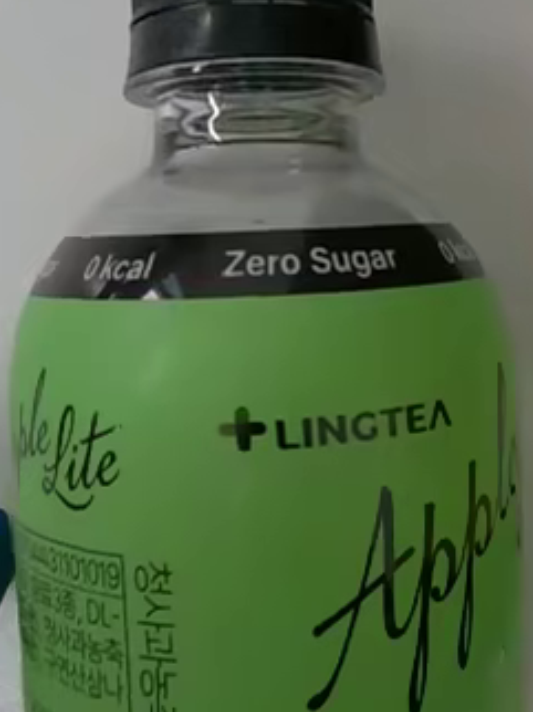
Query: The spot at pixel 500,155 — depth? Reply in plain English.
Result: In this image, the depth of the spot at pixel 500,155 is roughly 144 mm.
Query: The spot at pixel 67,162 — depth? Reply in plain English.
Result: In this image, the depth of the spot at pixel 67,162 is roughly 143 mm.
Query: The spot at pixel 80,441 — depth? Reply in plain English.
Result: In this image, the depth of the spot at pixel 80,441 is roughly 89 mm.
Query: The spot at pixel 180,618 — depth? Reply in plain English.
Result: In this image, the depth of the spot at pixel 180,618 is roughly 87 mm.
Query: The spot at pixel 332,102 — depth? Reply in plain English.
Result: In this image, the depth of the spot at pixel 332,102 is roughly 102 mm.
